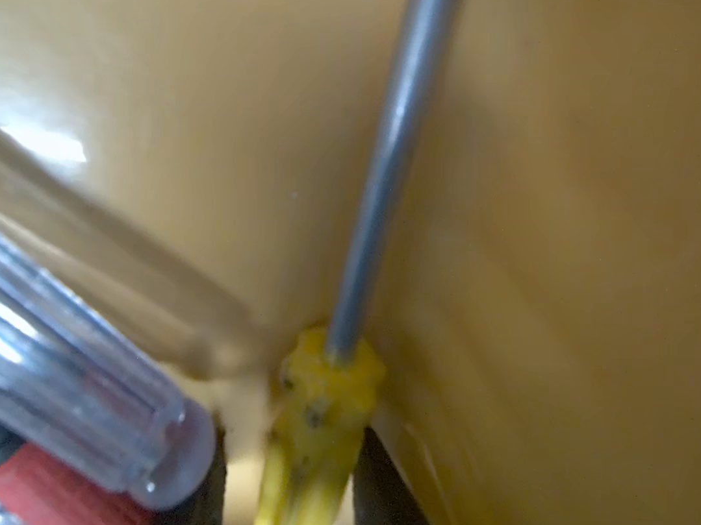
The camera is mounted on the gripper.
[request] Seen from the camera, which is farther off, point x=434, y=83 or point x=400, y=366?
[reply] point x=400, y=366
[request] If you stretched a string from point x=268, y=448 straight to point x=403, y=224, how long would it be? Say it as you would aloud.
[reply] two inches
[request] Which one is more distant from the lens: point x=403, y=224 or point x=157, y=43?
[reply] point x=403, y=224
[request] How far does point x=340, y=252 lie from the point of view of this shot? Say it as you would aloud.
[reply] three inches
[request] Distance of point x=340, y=252 relative to point x=400, y=366? Say it as you would aloud.
[reply] one inch
[request] Distance of point x=240, y=285 from the lens? Say it as you would aloud.
[reply] three inches
[request] Compute the depth of point x=268, y=448 in camera coordinates. Say it as you would aloud.
[reply] four inches
[request] How far is point x=240, y=285 located from point x=434, y=83? Say it as you would aloud.
[reply] two inches
